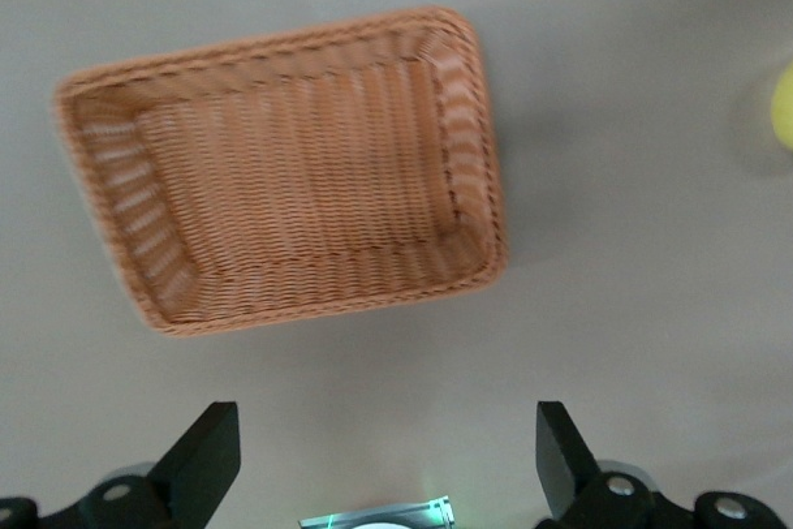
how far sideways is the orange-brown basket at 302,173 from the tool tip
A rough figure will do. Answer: 0.10 metres to the left
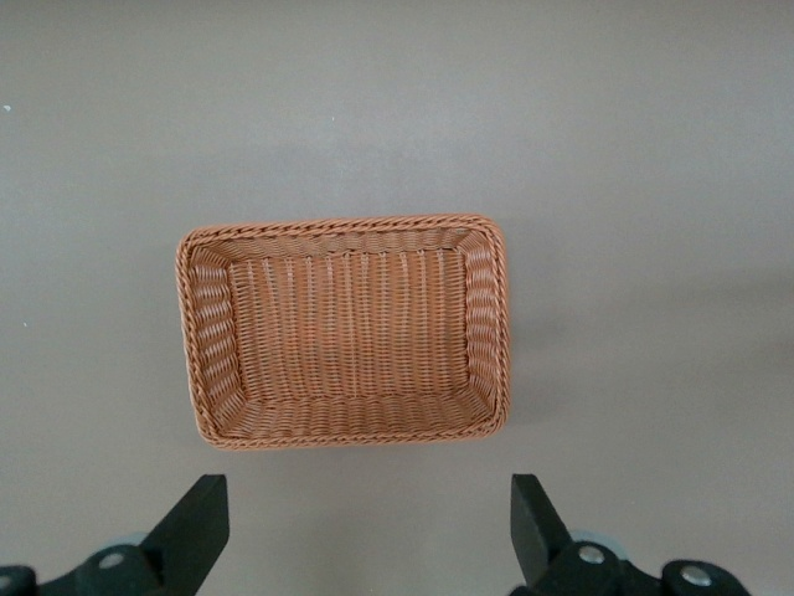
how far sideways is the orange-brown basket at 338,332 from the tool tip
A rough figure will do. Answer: 0.06 metres to the left
